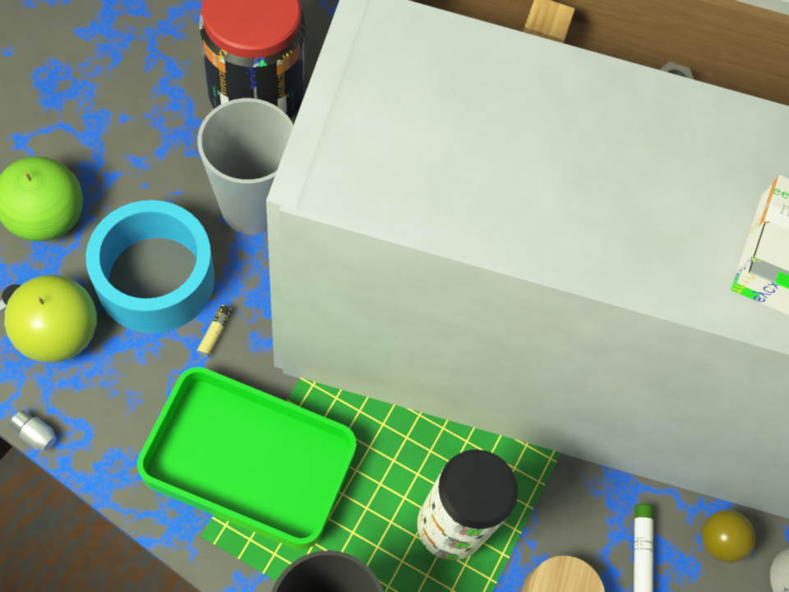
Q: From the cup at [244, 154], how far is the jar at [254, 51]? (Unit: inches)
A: 3.6 inches
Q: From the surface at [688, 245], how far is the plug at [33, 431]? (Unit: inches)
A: 19.6 inches
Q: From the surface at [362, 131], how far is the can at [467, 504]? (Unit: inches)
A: 9.8 inches
